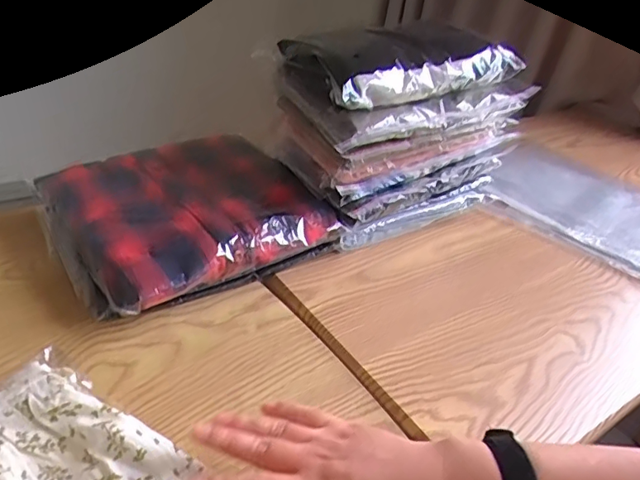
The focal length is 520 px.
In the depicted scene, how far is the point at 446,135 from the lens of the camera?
0.640 meters

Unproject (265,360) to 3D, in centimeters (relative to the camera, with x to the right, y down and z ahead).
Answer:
(-5.2, 11.4, 49.4)

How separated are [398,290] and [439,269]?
7.7 centimetres

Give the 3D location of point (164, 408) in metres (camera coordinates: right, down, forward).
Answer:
(-0.131, 0.142, 0.438)

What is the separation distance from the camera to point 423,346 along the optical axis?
1.746 ft

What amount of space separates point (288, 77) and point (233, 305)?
0.277 m

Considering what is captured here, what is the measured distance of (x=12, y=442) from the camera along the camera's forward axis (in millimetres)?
355

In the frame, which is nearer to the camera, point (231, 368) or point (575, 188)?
point (231, 368)

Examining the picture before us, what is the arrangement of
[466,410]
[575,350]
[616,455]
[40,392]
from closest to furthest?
[616,455]
[40,392]
[466,410]
[575,350]

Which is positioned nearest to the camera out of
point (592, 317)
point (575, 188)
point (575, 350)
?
point (575, 350)

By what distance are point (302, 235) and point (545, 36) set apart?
114.6 centimetres

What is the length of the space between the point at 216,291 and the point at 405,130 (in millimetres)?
273

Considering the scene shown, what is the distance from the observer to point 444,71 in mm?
593

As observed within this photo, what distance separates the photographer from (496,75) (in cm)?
64.4

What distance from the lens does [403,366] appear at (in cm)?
50.5

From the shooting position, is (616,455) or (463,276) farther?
(463,276)

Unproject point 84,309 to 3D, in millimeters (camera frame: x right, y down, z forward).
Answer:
(-229, 68, 506)

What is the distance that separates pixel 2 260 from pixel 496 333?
0.529m

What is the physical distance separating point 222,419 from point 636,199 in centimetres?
84.6

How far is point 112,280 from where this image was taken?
0.484 meters

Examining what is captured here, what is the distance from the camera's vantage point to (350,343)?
1.700 feet

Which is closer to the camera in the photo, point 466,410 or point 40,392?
point 40,392

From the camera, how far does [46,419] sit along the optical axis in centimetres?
36.9
